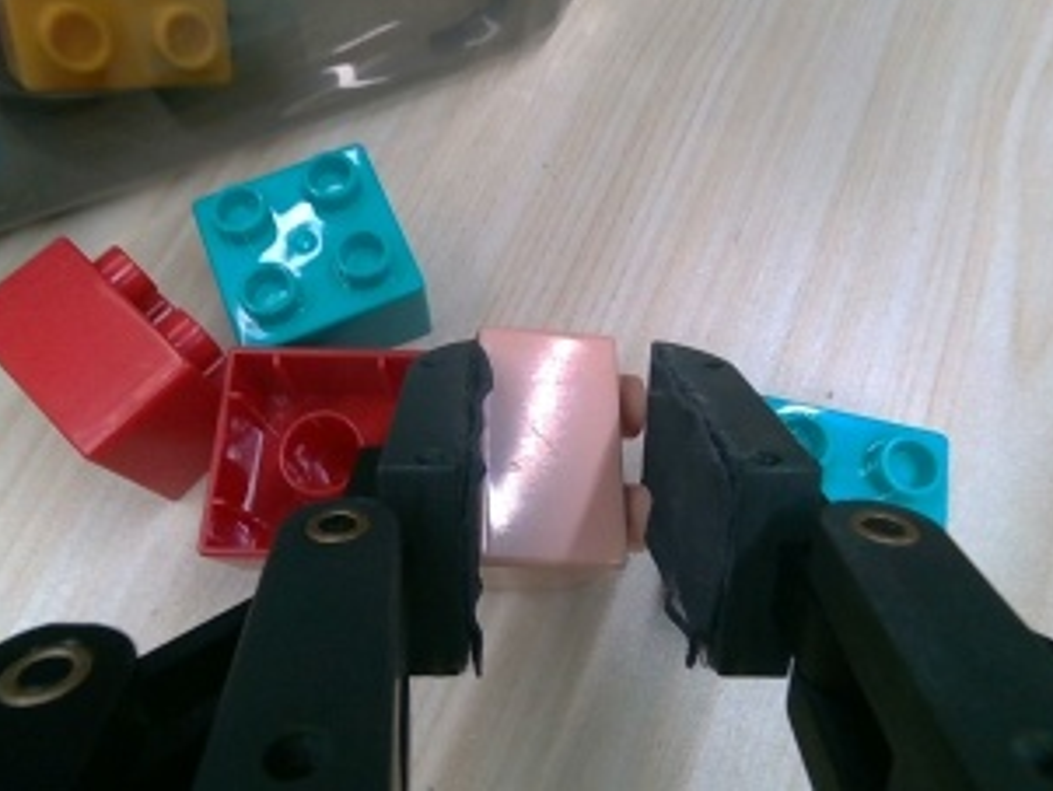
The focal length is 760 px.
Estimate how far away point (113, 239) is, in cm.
15.0
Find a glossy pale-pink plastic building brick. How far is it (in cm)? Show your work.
Position in the image: (550, 453)
Opposite edges: (551, 333), (555, 567)
Apparent span = √((555 - 551)² + (567 - 333)²) = 234 px
Physical span ≈ 3.2 cm
Distance = focal length · physical span / apparent span = 760 · 3.2 / 234 = 10.4 cm
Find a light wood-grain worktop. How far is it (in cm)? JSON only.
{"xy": [897, 176], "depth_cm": 15.6}
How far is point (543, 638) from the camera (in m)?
0.125
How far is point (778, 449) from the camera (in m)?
0.078
